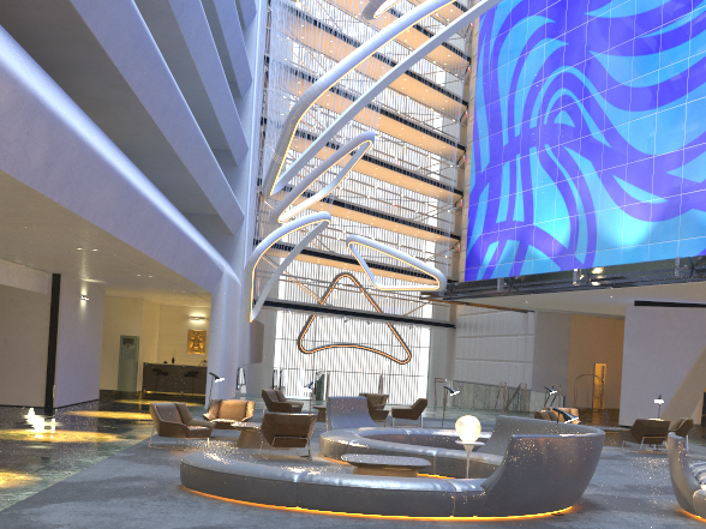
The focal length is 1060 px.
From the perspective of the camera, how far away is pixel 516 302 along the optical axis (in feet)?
134

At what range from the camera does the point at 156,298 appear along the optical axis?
3840 cm

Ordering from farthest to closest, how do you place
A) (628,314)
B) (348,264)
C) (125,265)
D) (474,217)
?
(348,264) → (474,217) → (628,314) → (125,265)

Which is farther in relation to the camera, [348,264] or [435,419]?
[348,264]

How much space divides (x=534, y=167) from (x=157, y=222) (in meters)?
21.0

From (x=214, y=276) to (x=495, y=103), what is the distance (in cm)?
1543

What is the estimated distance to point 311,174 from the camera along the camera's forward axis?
31.2 metres

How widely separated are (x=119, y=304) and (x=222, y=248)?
4.35 metres

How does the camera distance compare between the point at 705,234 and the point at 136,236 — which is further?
the point at 705,234

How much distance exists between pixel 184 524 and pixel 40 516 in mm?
1423

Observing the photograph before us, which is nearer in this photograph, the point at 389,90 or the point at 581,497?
the point at 581,497

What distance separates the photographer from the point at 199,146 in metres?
25.8

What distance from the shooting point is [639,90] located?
3226 cm

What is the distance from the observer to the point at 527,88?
1541 inches

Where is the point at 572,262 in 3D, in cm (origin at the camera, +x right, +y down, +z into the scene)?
(719, -7, 3496)

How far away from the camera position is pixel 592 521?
12.2m

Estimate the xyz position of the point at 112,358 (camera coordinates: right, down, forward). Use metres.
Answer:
(-8.95, 3.49, 39.54)

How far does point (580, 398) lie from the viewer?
158 ft

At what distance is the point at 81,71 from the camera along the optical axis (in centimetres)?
2010

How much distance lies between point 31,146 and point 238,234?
93.7ft

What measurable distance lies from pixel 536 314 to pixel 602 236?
46.9 ft

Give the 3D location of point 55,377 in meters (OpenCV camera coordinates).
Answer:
(-7.57, 2.88, 27.08)

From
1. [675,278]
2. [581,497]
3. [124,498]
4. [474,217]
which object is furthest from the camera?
[474,217]
